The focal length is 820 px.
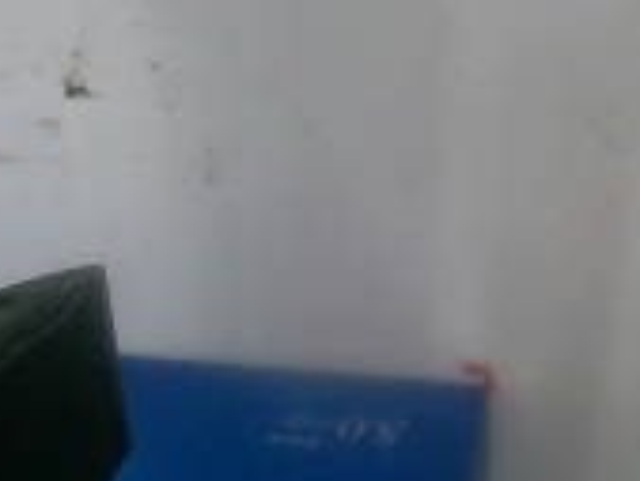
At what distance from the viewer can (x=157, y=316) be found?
25.3cm

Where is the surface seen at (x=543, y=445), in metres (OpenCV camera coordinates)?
(0.065, 0.060, 0.232)

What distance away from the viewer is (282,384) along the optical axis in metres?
0.239

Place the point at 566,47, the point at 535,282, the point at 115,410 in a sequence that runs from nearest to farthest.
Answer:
the point at 115,410 → the point at 566,47 → the point at 535,282

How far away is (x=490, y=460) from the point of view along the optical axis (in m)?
0.238

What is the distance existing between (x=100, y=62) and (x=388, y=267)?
0.094 meters

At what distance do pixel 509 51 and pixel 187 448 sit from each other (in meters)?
0.127

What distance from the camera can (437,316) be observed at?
0.228 m

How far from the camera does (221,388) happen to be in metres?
0.238

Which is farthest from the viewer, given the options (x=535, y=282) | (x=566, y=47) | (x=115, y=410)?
(x=535, y=282)

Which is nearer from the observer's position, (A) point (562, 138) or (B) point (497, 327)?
(A) point (562, 138)

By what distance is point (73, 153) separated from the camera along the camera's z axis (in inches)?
9.53

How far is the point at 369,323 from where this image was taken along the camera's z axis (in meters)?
0.234

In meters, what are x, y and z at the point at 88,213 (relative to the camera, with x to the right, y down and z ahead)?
(-0.065, -0.007, 0.248)

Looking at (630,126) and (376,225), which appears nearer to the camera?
(630,126)

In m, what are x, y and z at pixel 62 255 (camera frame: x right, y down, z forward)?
(-0.074, 0.005, 0.255)

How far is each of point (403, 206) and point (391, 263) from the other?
1.7cm

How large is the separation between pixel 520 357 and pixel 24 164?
0.151 meters

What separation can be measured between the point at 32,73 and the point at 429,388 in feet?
0.456

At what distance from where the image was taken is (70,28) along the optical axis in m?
0.229

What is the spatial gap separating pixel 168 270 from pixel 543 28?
12.5cm

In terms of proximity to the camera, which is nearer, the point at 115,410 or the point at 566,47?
the point at 115,410

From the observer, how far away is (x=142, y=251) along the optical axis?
0.247 metres
